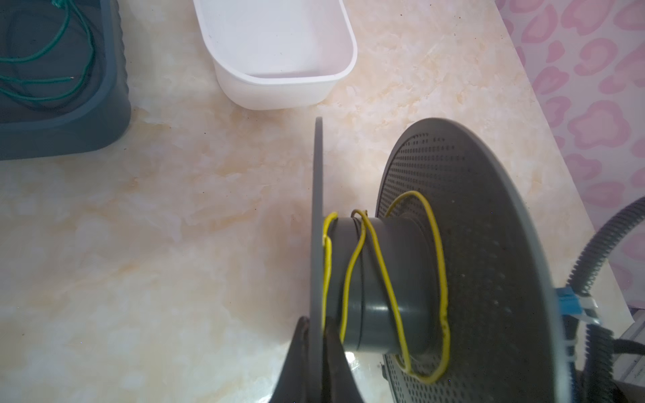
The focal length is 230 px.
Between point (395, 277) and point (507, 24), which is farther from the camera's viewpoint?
point (507, 24)

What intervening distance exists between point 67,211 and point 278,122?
0.216 m

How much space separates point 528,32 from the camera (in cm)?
52.2

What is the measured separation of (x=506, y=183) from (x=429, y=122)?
5.6cm

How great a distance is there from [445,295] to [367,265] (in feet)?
0.123

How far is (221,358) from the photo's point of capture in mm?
210

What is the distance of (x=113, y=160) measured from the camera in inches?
8.52

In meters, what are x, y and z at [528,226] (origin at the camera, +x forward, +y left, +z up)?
(0.067, -0.064, -0.007)

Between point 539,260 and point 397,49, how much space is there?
414 millimetres

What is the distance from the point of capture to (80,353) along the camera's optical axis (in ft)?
0.593

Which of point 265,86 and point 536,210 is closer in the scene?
point 265,86

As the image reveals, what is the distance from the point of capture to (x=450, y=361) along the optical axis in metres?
0.096

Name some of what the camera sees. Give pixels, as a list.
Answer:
- yellow wire (387, 278)

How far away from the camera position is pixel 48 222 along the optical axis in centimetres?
19.2

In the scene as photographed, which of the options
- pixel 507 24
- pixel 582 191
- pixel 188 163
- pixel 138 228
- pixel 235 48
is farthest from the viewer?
pixel 507 24

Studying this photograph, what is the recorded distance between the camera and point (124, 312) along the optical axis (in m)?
0.195

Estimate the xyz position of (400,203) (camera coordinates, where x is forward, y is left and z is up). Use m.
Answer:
(0.150, -0.058, -0.001)

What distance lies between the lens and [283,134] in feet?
0.914
